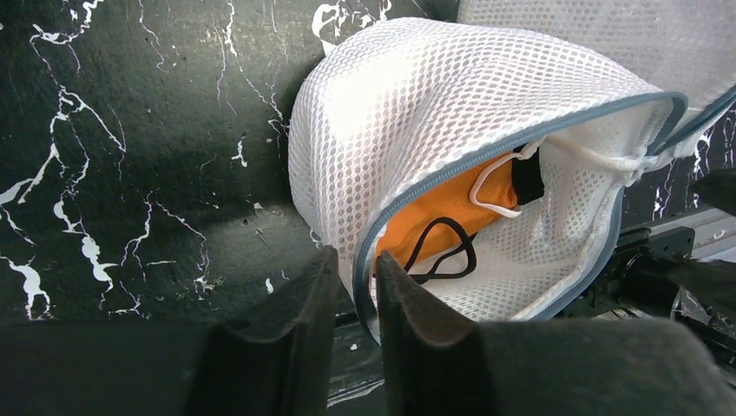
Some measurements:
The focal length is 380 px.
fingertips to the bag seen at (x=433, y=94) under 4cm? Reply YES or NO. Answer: NO
